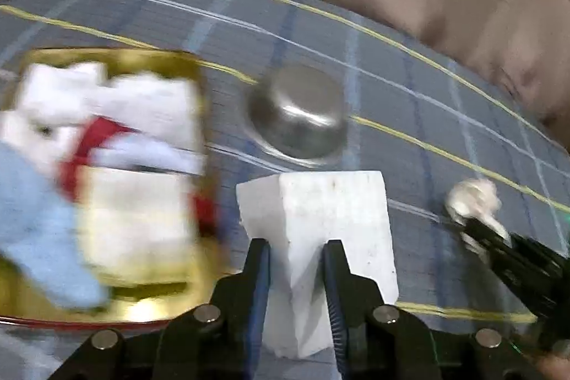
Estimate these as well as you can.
To pick up the steel bowl, how wide is it across? Report lengths in mm. Roughly is fine. Spell it out.
Answer: One hundred two millimetres
Please compare the steel bowl and the white foam block @ <299, 211> and say which is nearer to the camera.
Answer: The white foam block
How far away from the viewer does the light blue fuzzy cloth sit? Report lengths in mm. Roughly is fine. Spell it out.
Answer: One hundred fifty-one millimetres
